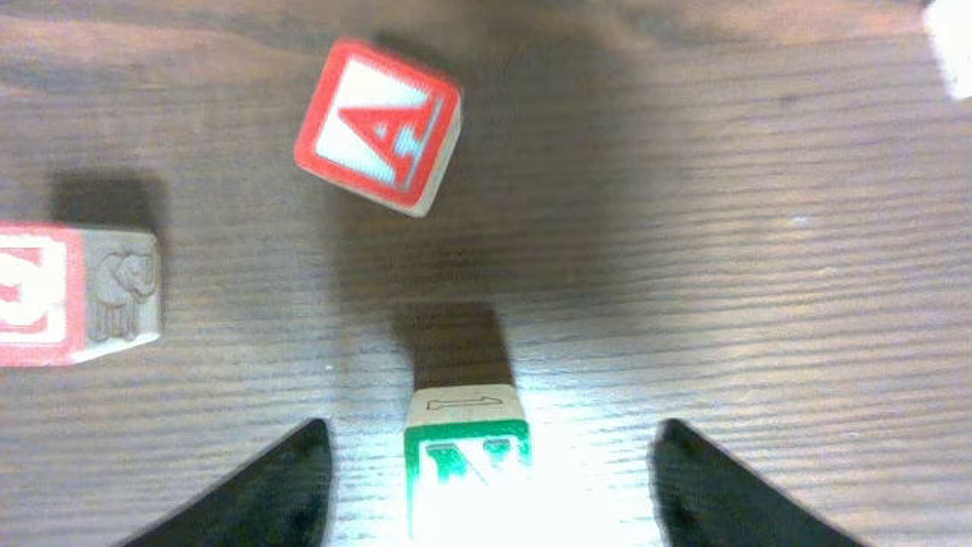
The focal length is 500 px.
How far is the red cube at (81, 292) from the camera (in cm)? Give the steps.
Actual span ≈ 3.0 cm
Edge pixels: (81, 227), (81, 362)
Apparent span = 362 - 227 = 135 px
Distance = focal length * actual span / apparent span = 500 * 3.0 / 135 = 11.1 cm
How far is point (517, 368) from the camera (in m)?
0.145
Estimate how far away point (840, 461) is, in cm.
15.3
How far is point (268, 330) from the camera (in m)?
0.140
